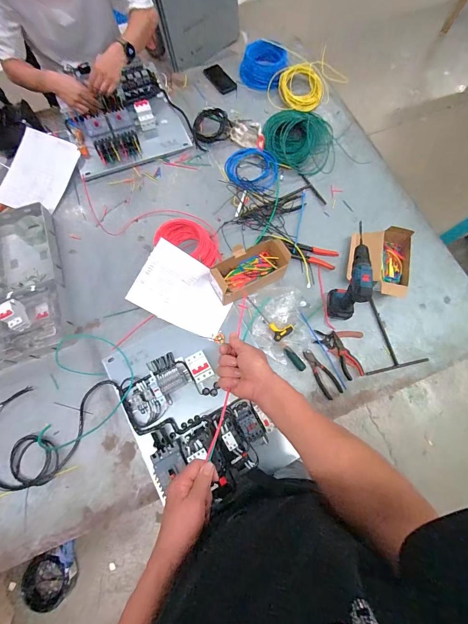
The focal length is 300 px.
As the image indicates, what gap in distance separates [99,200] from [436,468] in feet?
5.834

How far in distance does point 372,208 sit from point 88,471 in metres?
1.167

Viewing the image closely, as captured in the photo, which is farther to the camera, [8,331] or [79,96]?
[79,96]

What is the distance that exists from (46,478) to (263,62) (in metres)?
1.599

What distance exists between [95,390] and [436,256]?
3.611 feet

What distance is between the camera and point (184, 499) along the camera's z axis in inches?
17.18

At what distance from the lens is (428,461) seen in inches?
52.60

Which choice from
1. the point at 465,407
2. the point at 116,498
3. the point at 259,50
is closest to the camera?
the point at 116,498

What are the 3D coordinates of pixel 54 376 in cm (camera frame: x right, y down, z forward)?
(-51.2, 18.6, 86.3)

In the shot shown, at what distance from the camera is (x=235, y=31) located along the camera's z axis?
2.075 metres

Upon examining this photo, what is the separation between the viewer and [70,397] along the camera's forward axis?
2.791 ft

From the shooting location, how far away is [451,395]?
1403 mm

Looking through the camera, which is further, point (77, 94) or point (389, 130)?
point (389, 130)

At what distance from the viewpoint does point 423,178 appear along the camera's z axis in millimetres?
1999

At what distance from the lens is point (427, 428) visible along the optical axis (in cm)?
138.8

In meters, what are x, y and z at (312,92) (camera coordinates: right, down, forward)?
(0.296, -0.827, 1.145)

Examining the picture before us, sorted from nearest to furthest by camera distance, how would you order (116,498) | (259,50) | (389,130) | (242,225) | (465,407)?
(116,498) < (242,225) < (259,50) < (465,407) < (389,130)

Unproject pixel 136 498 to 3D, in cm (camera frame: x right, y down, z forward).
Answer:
(-25.2, 48.2, 77.4)

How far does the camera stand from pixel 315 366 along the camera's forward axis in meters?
0.880

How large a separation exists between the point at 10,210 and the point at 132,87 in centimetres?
64.8

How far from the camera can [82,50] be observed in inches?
46.57

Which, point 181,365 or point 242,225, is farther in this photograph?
point 242,225

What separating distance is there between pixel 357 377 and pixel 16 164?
1.338m
